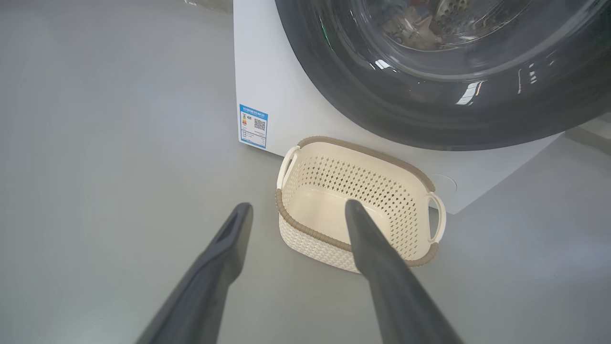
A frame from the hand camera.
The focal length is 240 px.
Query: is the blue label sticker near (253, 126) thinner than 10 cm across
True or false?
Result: true
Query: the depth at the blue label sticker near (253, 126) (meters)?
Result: 0.523 m
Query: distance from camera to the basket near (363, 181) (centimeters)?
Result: 52.0 cm
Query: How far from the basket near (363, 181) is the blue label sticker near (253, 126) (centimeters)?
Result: 27.3 cm
